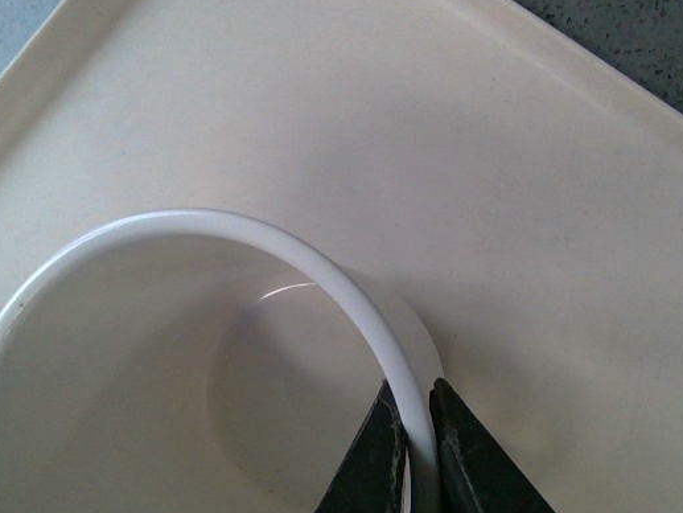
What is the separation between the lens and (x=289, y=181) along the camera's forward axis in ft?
0.64

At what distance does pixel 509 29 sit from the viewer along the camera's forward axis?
0.623ft

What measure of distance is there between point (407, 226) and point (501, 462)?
12.0 centimetres

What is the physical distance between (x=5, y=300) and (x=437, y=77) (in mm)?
183

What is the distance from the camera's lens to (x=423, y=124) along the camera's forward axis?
0.19 meters

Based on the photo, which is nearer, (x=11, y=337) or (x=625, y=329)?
(x=11, y=337)

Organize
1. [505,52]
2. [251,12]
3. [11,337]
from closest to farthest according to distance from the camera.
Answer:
[11,337], [505,52], [251,12]

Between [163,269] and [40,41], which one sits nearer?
[163,269]

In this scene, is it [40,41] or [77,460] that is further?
[40,41]

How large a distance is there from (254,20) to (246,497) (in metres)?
0.17

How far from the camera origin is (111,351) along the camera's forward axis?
0.13 metres

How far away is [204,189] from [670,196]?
16.6 cm

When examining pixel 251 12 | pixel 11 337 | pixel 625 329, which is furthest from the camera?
pixel 251 12

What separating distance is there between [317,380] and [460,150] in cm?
9.5

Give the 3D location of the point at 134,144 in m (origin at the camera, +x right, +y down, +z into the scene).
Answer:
(-0.080, -0.043, 0.210)

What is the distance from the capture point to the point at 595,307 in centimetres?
17.1

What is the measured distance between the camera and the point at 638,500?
0.16 m

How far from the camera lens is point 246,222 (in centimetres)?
8.9

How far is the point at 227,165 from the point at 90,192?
0.181 feet

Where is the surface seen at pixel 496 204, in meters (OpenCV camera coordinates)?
(0.054, -0.018, 0.182)

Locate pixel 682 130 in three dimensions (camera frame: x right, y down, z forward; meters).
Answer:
(0.114, -0.042, 0.169)

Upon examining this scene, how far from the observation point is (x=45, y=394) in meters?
0.11

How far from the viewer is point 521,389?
0.17 metres
